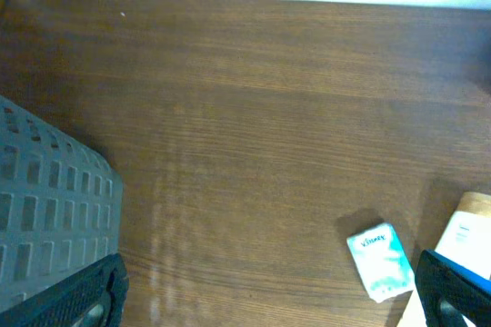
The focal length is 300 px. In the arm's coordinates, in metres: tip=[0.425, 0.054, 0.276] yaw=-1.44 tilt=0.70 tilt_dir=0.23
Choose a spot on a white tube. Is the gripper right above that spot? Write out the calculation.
White tube: at (469, 243)
Spot straight below the gripper: (291, 245)
Offset right in the picture: about 0.194 m
Offset up in the picture: about 0.003 m
Picture right, in the arm's axes = (cos(yaw), sin(yaw)) = (cos(-1.44), sin(-1.44)) = (0.130, -0.991)
Picture up, in the arm's axes = (-sin(yaw), cos(yaw)) = (0.991, 0.130)
Move = offset right * picture right + offset up * picture up = 0.194 * (0.130, -0.991) + 0.003 * (0.991, 0.130) = (0.028, -0.192) m
Goal = tip + move = (0.425, 0.054) + (0.028, -0.192) = (0.453, -0.138) m
Distance to move = sqrt(0.028^2 + (-0.192)^2) = 0.194 m
Lined up (within 0.02 m)? 0.194 >= 0.02, so no
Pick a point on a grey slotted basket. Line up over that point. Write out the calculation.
Grey slotted basket: at (53, 187)
Spot straight below the gripper: (291, 245)
Offset right in the picture: about -0.209 m
Offset up in the picture: about 0.051 m
Picture right, in the arm's axes = (cos(yaw), sin(yaw)) = (cos(-1.44), sin(-1.44)) = (0.130, -0.991)
Picture up, in the arm's axes = (-sin(yaw), cos(yaw)) = (0.991, 0.130)
Move = offset right * picture right + offset up * picture up = -0.209 * (0.130, -0.991) + 0.051 * (0.991, 0.130) = (0.023, 0.214) m
Goal = tip + move = (0.425, 0.054) + (0.023, 0.214) = (0.448, 0.268) m
Distance to move = sqrt(0.023^2 + 0.214^2) = 0.215 m
Lined up before moving (within 0.02 m)? 0.215 >= 0.02, so no
